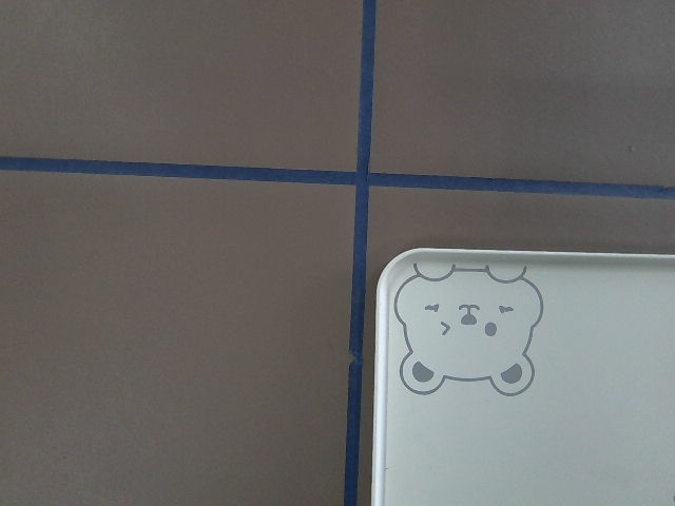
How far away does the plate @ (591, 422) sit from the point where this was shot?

37.3 cm

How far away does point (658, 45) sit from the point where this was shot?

37.7 cm

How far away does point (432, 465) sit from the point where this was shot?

36.8 cm

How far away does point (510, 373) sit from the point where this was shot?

37.2 cm

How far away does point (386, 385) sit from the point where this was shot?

36.7 cm

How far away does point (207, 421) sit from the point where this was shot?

36.7 cm

